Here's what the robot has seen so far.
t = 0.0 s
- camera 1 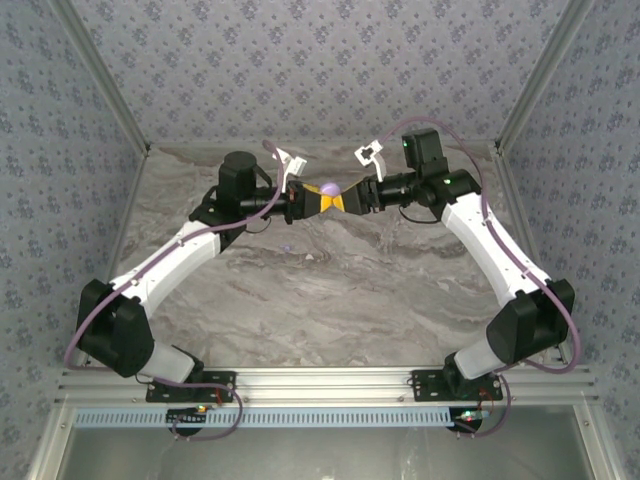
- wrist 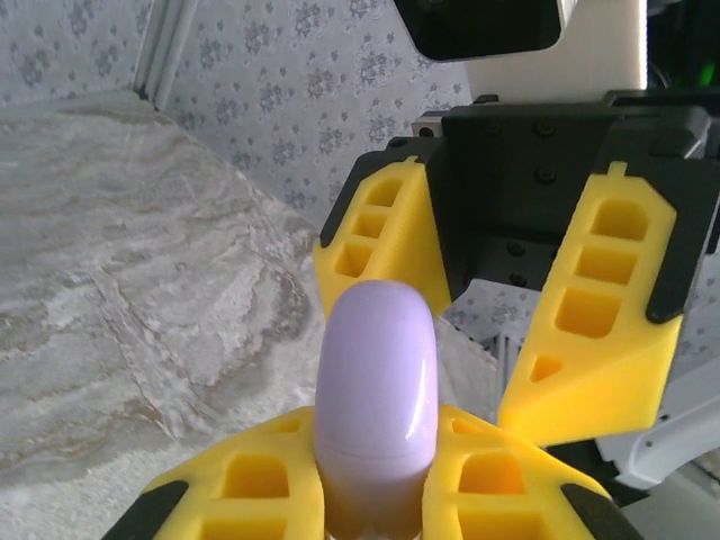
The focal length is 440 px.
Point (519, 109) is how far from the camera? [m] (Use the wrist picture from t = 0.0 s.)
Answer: 0.133 m
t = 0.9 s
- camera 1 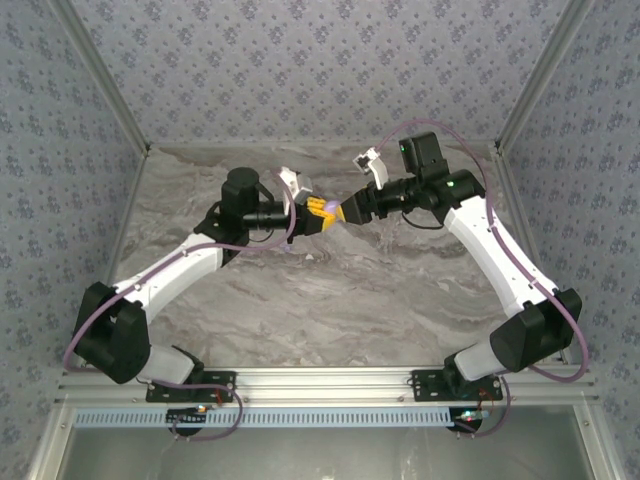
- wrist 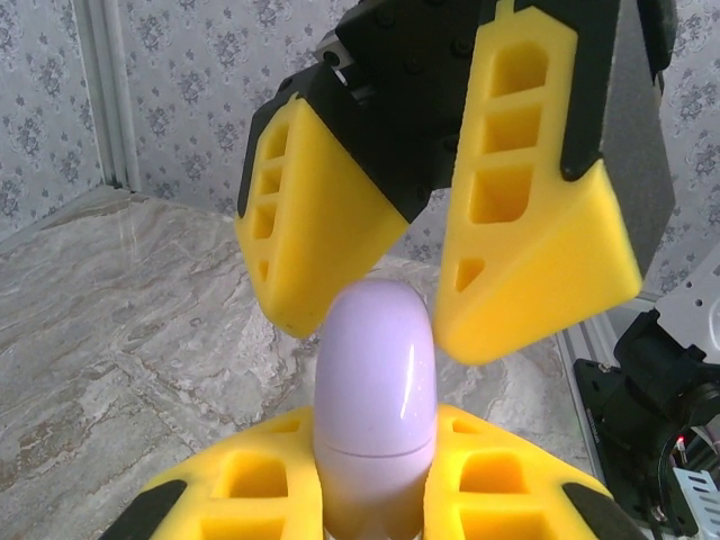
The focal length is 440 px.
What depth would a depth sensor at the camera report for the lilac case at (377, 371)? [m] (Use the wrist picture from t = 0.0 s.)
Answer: 0.067 m
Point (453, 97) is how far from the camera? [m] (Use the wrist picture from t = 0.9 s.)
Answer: 0.131 m
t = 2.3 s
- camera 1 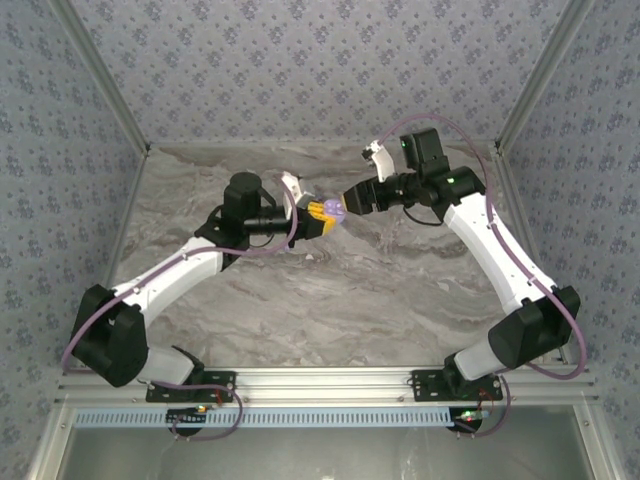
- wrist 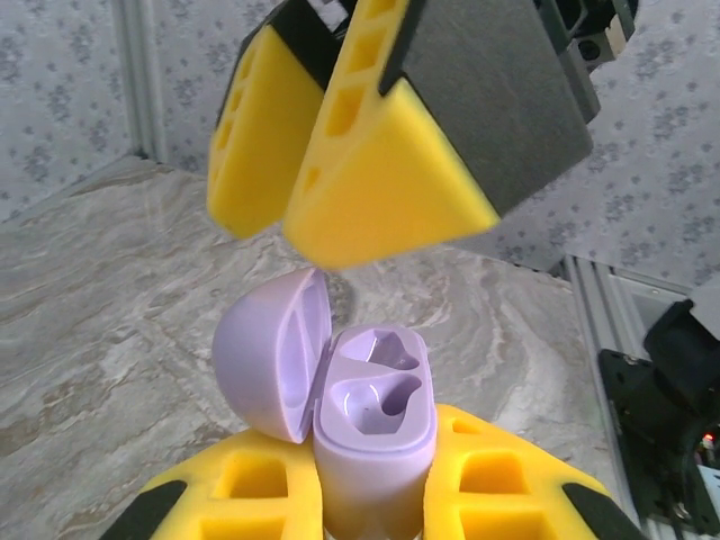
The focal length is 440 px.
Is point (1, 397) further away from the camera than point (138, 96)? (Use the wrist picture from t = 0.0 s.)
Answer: no
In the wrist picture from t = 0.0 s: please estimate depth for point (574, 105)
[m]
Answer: 0.125 m
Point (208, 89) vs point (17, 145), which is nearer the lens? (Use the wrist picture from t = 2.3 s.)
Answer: point (17, 145)
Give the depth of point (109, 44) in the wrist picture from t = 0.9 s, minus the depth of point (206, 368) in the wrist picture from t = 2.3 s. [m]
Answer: 0.225 m
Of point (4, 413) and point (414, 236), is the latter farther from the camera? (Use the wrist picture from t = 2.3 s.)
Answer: no
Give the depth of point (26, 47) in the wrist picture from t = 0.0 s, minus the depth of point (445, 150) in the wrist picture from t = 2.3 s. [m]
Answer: 0.437 m
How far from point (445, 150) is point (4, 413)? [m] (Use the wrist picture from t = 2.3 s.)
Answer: 0.427 m
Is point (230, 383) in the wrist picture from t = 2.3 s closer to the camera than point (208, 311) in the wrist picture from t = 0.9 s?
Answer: yes
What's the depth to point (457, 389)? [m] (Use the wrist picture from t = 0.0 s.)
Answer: 0.606 m
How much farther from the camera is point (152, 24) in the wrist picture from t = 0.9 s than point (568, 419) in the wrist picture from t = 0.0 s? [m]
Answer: 0.538 m
